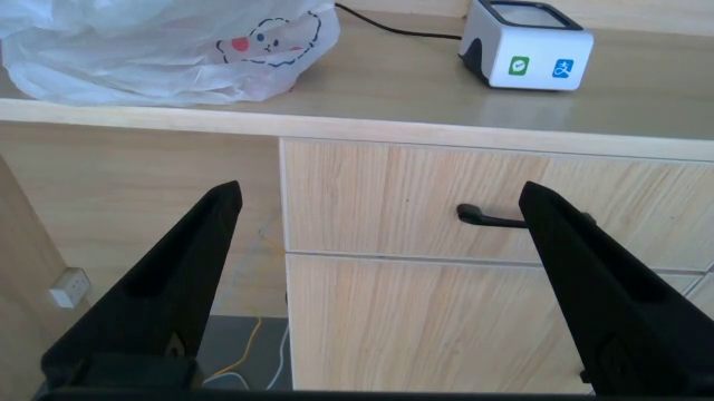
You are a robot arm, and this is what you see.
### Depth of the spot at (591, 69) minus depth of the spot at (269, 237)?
I'd say -48.4 cm.

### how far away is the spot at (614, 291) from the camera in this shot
Roughly 8.4 cm.

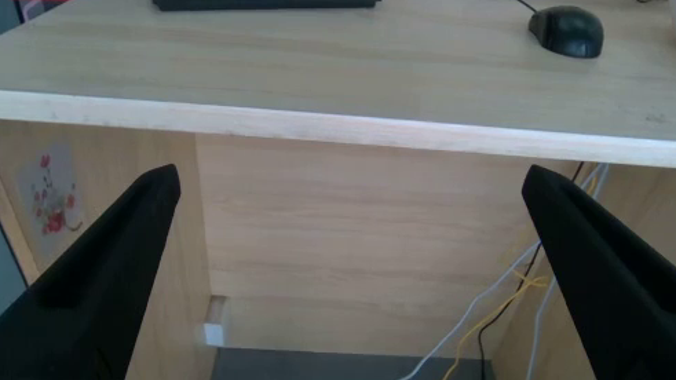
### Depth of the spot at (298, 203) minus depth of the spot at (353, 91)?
I'd say 56.9 cm.

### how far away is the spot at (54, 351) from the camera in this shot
Roughly 6.9 cm.

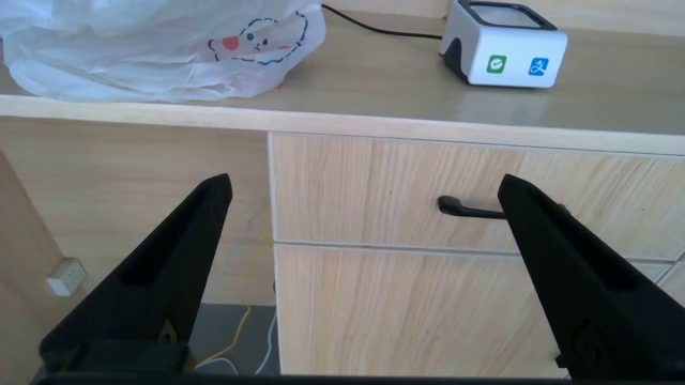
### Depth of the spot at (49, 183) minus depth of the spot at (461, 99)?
I'd say 54.4 cm.

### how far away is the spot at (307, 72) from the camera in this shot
Roughly 35.1 cm.

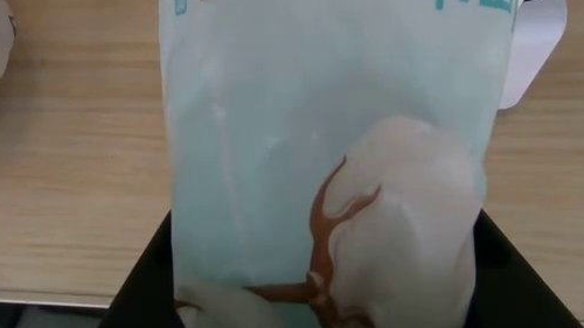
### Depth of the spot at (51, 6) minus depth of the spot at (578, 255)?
I'd say 7.7 cm.

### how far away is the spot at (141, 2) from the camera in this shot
Roughly 23.3 cm.

